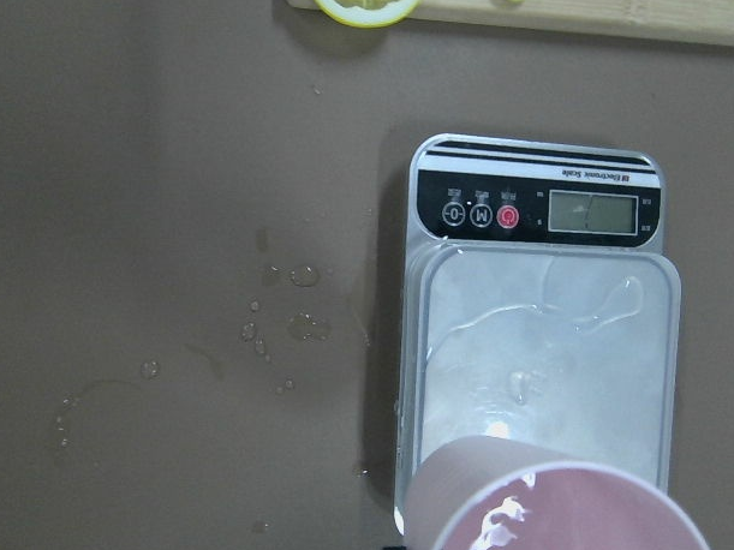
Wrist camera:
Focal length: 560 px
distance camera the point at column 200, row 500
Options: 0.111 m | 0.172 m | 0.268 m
0.268 m
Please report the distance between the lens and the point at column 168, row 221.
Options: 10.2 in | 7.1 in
10.2 in
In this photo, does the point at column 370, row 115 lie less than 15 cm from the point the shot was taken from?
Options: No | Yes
No
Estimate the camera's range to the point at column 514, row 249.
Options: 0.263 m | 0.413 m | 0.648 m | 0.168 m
0.263 m
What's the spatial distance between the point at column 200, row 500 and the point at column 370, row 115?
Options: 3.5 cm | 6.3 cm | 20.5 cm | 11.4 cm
20.5 cm
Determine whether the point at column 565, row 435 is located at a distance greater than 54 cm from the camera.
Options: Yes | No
No
